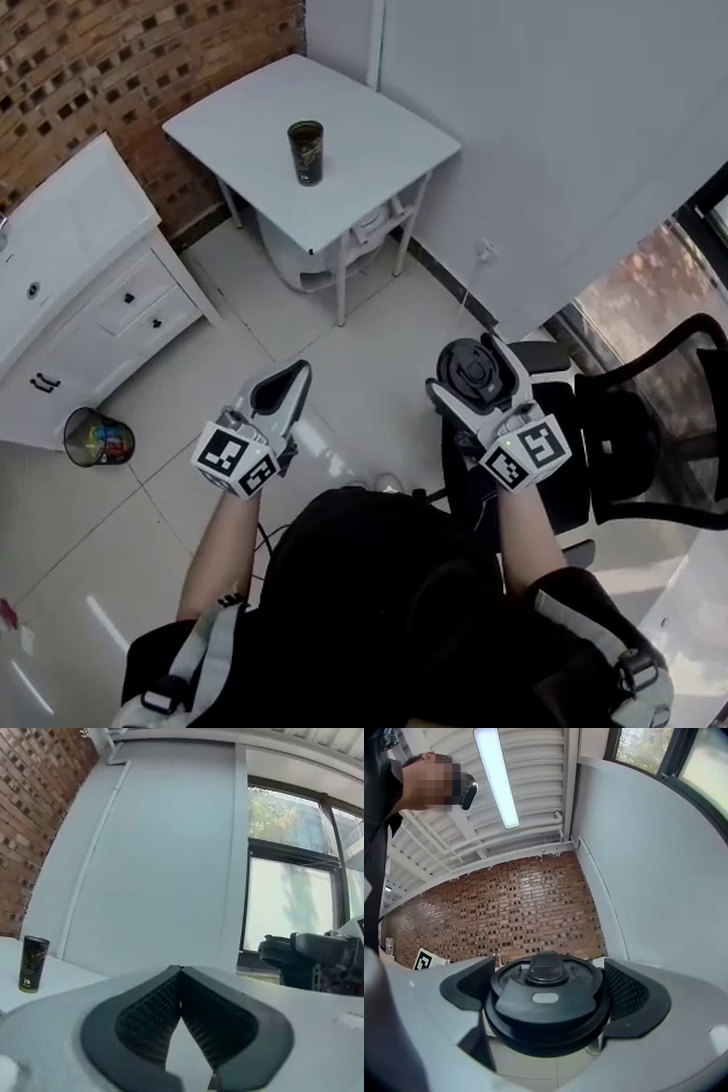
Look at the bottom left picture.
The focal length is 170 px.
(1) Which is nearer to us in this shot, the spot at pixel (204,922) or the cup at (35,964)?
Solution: The cup at (35,964), it seems.
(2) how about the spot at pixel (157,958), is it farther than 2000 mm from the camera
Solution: No.
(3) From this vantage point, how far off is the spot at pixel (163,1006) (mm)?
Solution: About 94 mm.
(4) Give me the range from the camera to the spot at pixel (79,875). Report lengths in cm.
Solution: Roughly 98.5 cm.
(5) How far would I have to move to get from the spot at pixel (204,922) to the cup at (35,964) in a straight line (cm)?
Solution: 73.9 cm
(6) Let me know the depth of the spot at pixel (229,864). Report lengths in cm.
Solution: Depth: 95.1 cm.
